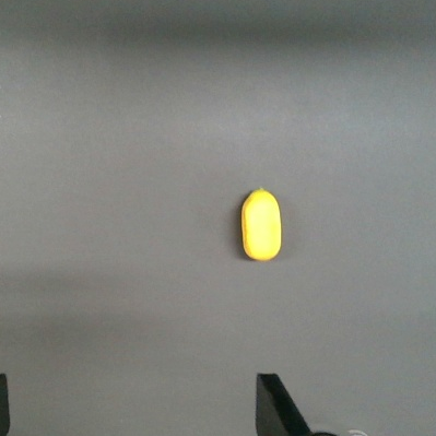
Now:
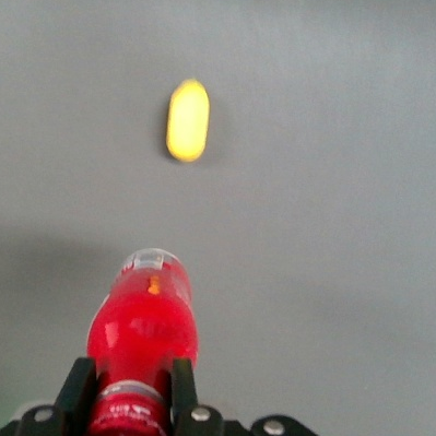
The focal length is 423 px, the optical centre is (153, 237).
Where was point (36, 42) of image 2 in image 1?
[107, 176]
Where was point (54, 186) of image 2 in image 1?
[141, 300]
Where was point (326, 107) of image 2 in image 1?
[385, 185]
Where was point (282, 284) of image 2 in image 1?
[375, 355]
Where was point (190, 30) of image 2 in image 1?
[246, 141]
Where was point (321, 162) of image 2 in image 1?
[391, 234]
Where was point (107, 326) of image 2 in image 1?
moved
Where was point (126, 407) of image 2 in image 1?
out of view
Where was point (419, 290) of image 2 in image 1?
out of view
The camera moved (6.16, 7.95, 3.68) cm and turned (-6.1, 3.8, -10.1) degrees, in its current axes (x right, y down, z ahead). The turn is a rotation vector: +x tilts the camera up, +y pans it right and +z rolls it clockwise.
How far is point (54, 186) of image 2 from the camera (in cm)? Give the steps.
Match in image 1: (141, 300)
Lens distortion: small
Corrected for the turn = (141, 300) rotated by (6.1, -3.8, 10.1) degrees = (106, 249)
Shift in y = 249 - 186 = 63 px
Pixels from centre = 249 - 237 = 12 px
Depth = (focal length × move down - pixels from centre × move ahead) / shift = (423 × 7.95 - 12 × 3.68) / 63 = (3362.85 - 44.16) / 63 = 3318.69 / 63 = 52.7 cm
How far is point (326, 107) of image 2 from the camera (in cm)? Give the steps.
Match in image 1: (385, 185)
Lens distortion: small
Corrected for the turn = (385, 185) rotated by (6.1, -3.8, 10.1) degrees = (362, 180)
Shift in y = 180 - 107 = 73 px
Pixels from centre = 180 - 237 = -57 px
Depth = (focal length × move down - pixels from centre × move ahead) / shift = (423 × 7.95 - (-57) × 3.68) / 73 = (3362.85 - (-209.76)) / 73 = 3572.61 / 73 = 48.9 cm
